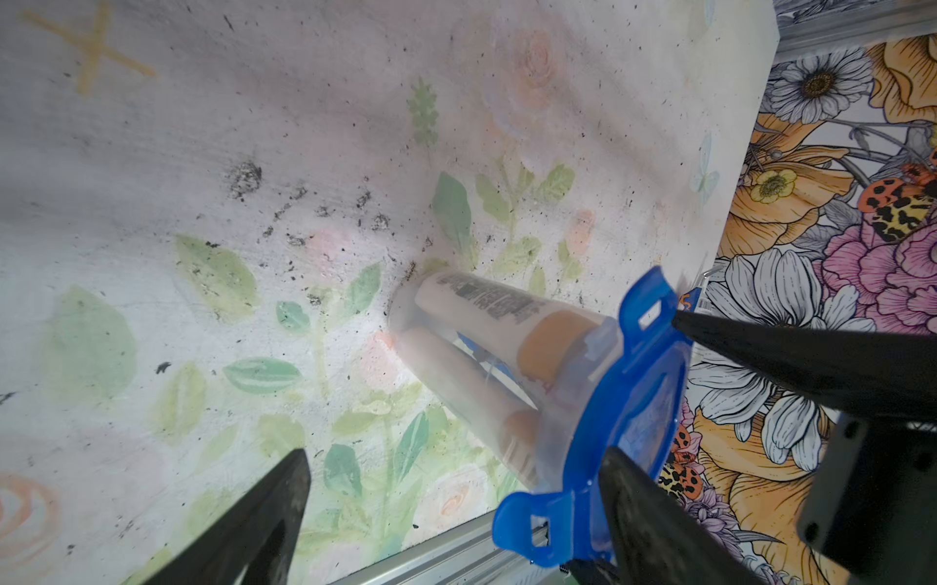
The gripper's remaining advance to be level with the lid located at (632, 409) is 2.7 cm.
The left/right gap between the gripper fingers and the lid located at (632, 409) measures 6.5 cm to the right.
